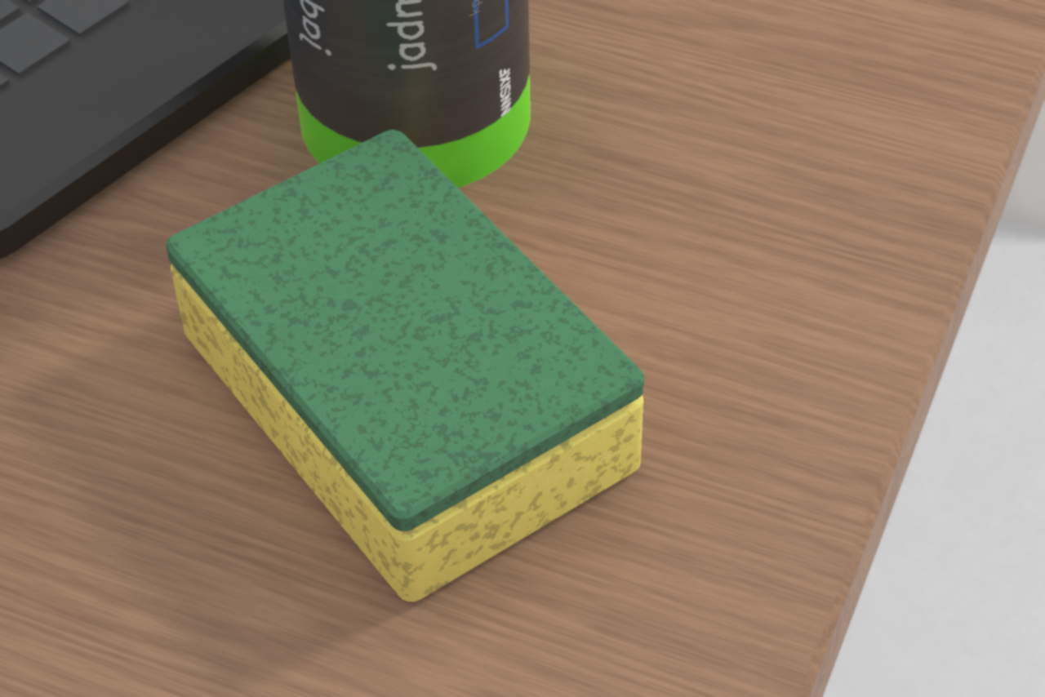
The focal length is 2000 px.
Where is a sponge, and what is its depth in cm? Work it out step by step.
Pixel: (407, 360)
Edge pixels: (276, 185), (551, 521)
Apparent size = √((551 − 276)² + (521 − 185)²) = 434 px
True size ≈ 9.4 cm
Distance = focal length × true size / apparent size = 2000 × 9.4 / 434 = 43.3 cm
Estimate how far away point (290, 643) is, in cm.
38.7
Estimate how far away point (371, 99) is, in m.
0.446
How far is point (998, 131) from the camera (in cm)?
47.8
